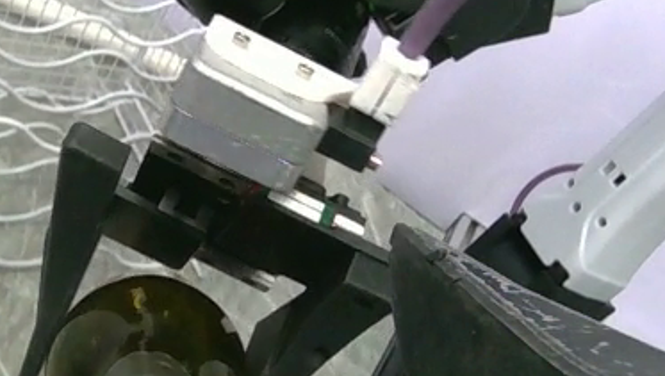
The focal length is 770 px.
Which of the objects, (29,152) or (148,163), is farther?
(29,152)

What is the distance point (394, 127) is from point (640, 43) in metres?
0.242

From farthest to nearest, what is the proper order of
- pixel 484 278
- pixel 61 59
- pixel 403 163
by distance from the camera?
pixel 403 163 > pixel 61 59 > pixel 484 278

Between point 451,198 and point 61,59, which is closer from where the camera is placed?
point 61,59

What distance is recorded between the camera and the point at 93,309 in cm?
26.3

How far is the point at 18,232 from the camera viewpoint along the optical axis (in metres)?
0.480

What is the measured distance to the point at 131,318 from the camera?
0.849 feet

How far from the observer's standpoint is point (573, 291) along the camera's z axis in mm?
501

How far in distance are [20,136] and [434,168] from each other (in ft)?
1.483

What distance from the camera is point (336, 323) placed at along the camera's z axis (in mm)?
274

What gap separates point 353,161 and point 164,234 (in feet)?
0.347

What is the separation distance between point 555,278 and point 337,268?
0.871ft

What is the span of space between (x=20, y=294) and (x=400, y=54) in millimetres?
323

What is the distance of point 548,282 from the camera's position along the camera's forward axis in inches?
19.79

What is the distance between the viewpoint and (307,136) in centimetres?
20.6

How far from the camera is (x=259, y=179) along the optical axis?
0.696 feet

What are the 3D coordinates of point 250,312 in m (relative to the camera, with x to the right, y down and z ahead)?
(-0.060, 0.089, 0.554)

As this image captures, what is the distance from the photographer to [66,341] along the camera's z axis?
26.1 centimetres

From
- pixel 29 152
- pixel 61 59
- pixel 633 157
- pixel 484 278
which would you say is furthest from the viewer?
pixel 61 59

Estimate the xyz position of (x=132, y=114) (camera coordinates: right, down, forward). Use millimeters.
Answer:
(-174, -64, 652)

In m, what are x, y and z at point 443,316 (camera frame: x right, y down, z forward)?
(0.016, 0.019, 0.122)

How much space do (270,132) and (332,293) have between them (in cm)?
7.9

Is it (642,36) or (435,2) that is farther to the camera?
(642,36)
